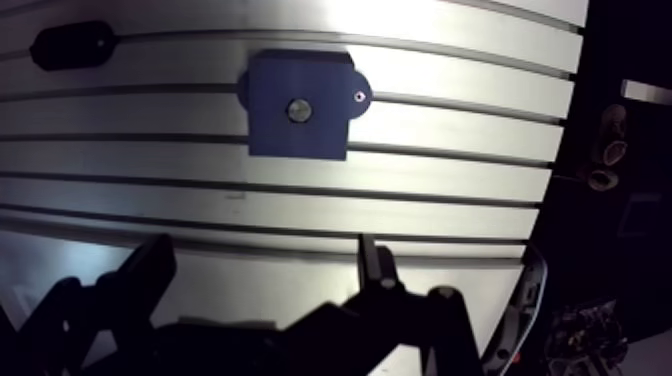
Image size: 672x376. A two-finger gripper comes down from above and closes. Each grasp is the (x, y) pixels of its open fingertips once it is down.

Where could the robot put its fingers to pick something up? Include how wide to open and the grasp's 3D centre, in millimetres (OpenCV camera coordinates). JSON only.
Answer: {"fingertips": [[71, 14], [73, 77]], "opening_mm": 67, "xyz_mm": [-259, -152, 296]}

